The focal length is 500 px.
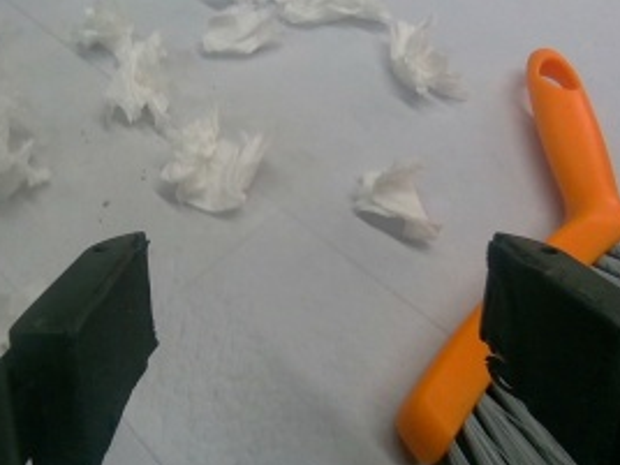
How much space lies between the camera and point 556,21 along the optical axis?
0.968 feet

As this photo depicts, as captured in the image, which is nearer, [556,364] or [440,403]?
[556,364]

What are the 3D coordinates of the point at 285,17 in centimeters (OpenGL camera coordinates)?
(-1.4, 11.6, -27.2)

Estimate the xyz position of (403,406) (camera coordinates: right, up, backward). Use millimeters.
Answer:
(28, -52, -154)

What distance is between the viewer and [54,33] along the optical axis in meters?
0.253

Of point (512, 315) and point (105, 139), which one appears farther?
point (105, 139)

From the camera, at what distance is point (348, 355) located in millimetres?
163

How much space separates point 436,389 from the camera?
5.73 inches

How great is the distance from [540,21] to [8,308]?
0.303 meters

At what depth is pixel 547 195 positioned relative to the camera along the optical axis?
21.3 centimetres

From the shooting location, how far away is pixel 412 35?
0.831ft

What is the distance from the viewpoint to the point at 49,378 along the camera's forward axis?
0.064 meters

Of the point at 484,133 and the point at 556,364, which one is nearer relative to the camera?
the point at 556,364

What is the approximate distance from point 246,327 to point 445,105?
0.480ft

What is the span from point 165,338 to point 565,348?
11.9cm

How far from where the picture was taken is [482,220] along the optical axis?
20.2 cm

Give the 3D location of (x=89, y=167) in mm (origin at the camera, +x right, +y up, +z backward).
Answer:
(-91, 27, -200)

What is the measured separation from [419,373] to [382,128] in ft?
0.373

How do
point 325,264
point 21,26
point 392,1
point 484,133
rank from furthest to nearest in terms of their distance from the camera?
point 392,1 > point 21,26 > point 484,133 > point 325,264

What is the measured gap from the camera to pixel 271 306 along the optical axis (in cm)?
17.0

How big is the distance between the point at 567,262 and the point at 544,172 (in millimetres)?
149

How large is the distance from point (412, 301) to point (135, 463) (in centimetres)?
10.2

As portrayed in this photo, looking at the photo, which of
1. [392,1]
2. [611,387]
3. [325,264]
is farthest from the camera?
[392,1]
